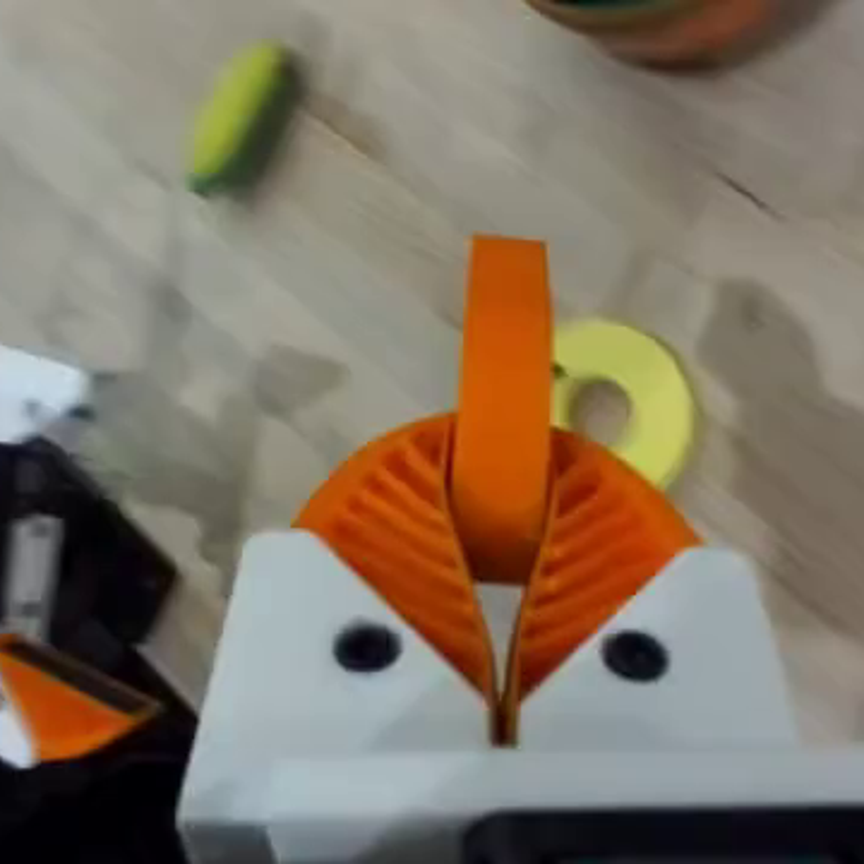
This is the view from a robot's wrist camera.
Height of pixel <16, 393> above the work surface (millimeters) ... 170
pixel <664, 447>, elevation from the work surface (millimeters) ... 16
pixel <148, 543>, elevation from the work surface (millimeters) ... 0
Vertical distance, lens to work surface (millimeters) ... 432
